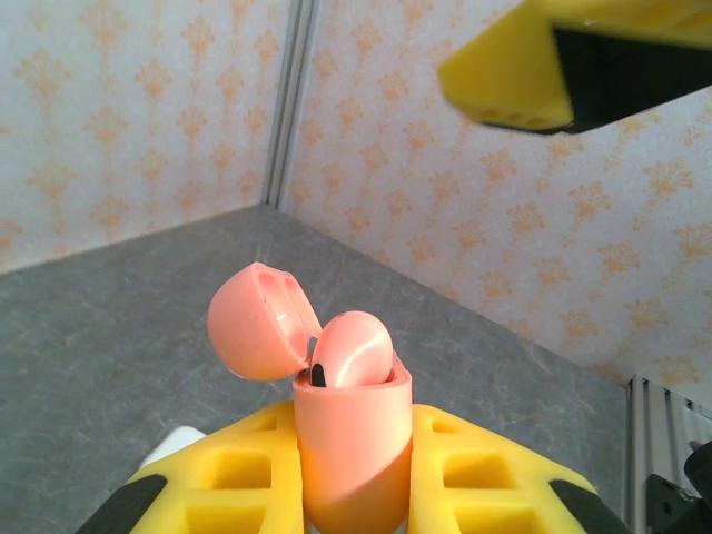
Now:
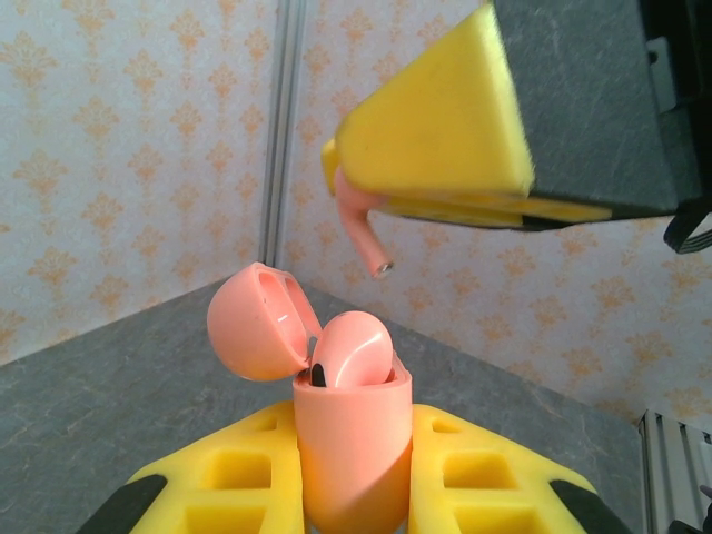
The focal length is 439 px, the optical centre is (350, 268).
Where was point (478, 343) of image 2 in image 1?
[477, 298]
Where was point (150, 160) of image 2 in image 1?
[158, 77]
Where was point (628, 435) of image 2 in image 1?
[615, 396]
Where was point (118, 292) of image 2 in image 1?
[118, 213]
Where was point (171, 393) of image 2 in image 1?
[171, 316]
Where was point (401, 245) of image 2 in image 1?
[409, 193]
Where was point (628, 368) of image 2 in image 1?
[622, 333]
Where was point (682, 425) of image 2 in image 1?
[667, 391]
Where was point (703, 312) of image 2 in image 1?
[707, 283]
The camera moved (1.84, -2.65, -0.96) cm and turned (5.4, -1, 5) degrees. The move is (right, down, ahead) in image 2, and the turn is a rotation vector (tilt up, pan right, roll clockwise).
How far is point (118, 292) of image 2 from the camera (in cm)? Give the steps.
Same point in image 1: (118, 213)
Lens distortion: small
Without the rotation = (118, 213) rotated by (-5.4, 1, -5) degrees = (127, 275)
Parallax in y = 275 - 292 = -17 px
Pixels from centre = 275 - 268 = 7 px
Depth = (focal length * move down - pixels from centre * move ahead) / parallax = (439 * (-2.65) - 7 * (-0.96)) / (-17) = (-1163.35 - (-6.72)) / (-17) = -1156.63 / (-17) = 68.0 cm
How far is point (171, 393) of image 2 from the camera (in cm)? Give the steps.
Same point in image 1: (171, 316)
Lens distortion: small
Without the rotation = (171, 316) rotated by (-5.4, 1, -5) degrees = (184, 373)
Parallax in y = 373 - 393 = -20 px
Pixels from centre = 373 - 268 = 105 px
Depth = (focal length * move down - pixels from centre * move ahead) / parallax = (439 * (-2.65) - 105 * (-0.96)) / (-20) = (-1163.35 - (-100.8)) / (-20) = -1062.55 / (-20) = 53.1 cm
